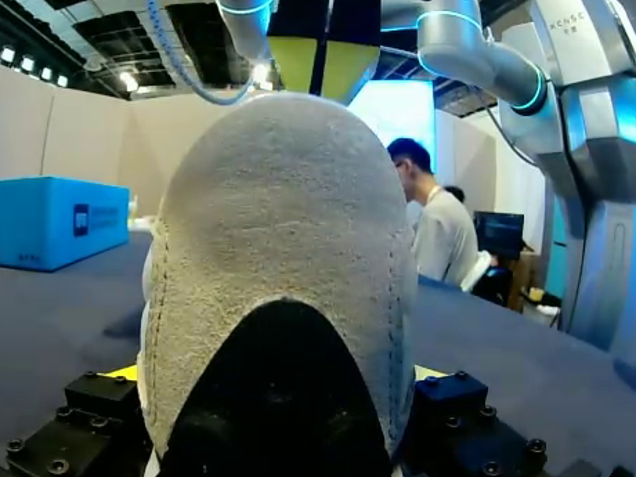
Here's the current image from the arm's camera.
distance from camera to the spot at pixel (468, 266) (centimeters): 98.2
dist the spot at pixel (314, 173) to the spot at pixel (50, 100) (centimeters): 274.4
sensor-to-spot at pixel (411, 185) distance (centimeters): 113.3
